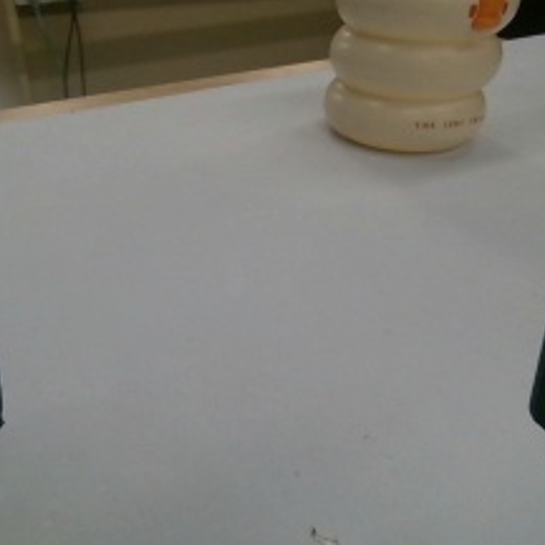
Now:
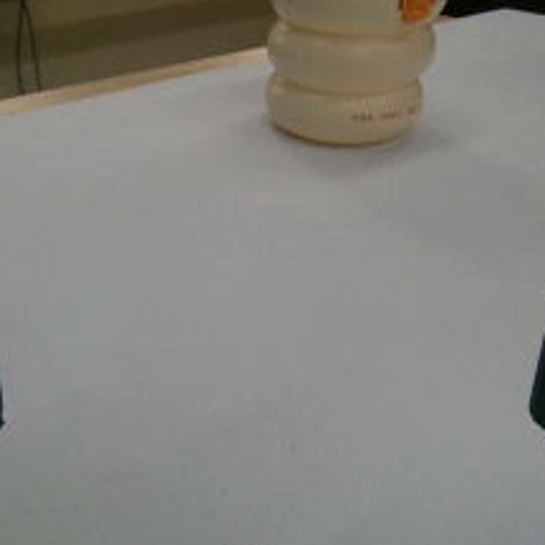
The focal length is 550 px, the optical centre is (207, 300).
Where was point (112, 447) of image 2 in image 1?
[179, 425]
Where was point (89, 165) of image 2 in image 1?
[148, 161]
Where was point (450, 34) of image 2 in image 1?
[512, 50]
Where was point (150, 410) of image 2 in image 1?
[216, 392]
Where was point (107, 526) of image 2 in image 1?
[176, 500]
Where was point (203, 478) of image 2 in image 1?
[272, 460]
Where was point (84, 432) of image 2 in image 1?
[151, 409]
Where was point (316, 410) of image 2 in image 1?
[386, 401]
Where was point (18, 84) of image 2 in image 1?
[65, 93]
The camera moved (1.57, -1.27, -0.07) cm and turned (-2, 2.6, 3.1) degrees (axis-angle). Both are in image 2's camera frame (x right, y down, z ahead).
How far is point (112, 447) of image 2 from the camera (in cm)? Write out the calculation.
Match in image 1: (179, 425)
Lens distortion: small
Corrected for the turn = (179, 425) rotated by (2, -2.6, -3.1) degrees = (160, 407)
Parallax in x = 160 - 112 = 48 px
Pixels from centre = 160 - 207 = -47 px
Depth = (focal length * move right - pixels from centre * move ahead) / parallax = (550 * 1.57 - (-47) * (-0.07)) / 48 = (863.5 - 3.29) / 48 = 860.21 / 48 = 17.9 cm
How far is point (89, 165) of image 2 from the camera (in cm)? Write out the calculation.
Match in image 1: (148, 161)
Lens distortion: small
Corrected for the turn = (148, 161) rotated by (2, -2.6, -3.1) degrees = (114, 144)
Parallax in x = 114 - 89 = 25 px
Pixels from centre = 114 - 207 = -93 px
Depth = (focal length * move right - pixels from centre * move ahead) / parallax = (550 * 1.57 - (-93) * (-0.07)) / 25 = (863.5 - 6.51) / 25 = 856.99 / 25 = 34.3 cm
